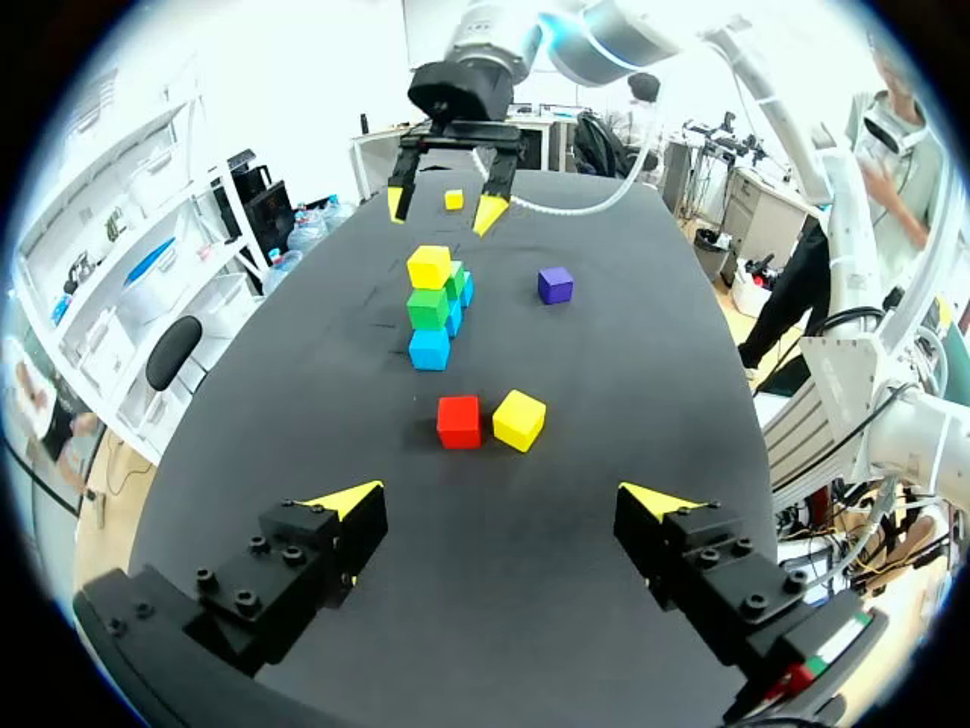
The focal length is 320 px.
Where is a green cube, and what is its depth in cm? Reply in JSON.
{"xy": [426, 304], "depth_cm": 27.5}
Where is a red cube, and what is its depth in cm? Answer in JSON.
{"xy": [459, 425], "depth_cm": 23.5}
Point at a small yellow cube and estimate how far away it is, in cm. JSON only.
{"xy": [452, 197], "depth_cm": 54.1}
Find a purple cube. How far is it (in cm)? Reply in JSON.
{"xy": [553, 279], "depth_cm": 34.4}
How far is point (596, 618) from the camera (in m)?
0.162
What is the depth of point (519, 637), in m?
0.157
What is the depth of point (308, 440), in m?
0.259
